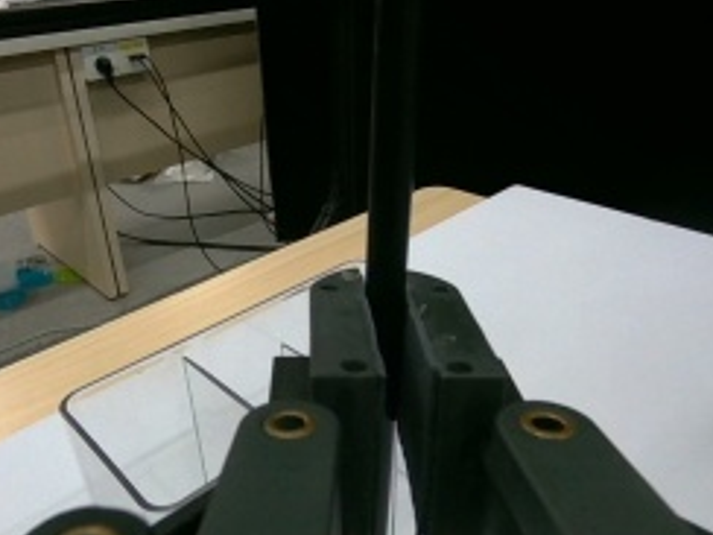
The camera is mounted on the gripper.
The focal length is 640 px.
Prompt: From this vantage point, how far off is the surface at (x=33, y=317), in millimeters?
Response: approximately 1672 mm

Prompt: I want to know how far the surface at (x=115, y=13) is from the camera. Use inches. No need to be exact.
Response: approximately 41 in

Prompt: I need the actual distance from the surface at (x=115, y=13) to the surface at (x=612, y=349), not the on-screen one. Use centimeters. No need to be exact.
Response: approximately 97 cm

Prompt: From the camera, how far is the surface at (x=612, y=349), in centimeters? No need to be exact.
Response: approximately 37 cm

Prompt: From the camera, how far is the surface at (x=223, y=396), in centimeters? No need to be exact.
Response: approximately 20 cm

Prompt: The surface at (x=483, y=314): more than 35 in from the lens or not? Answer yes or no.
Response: no

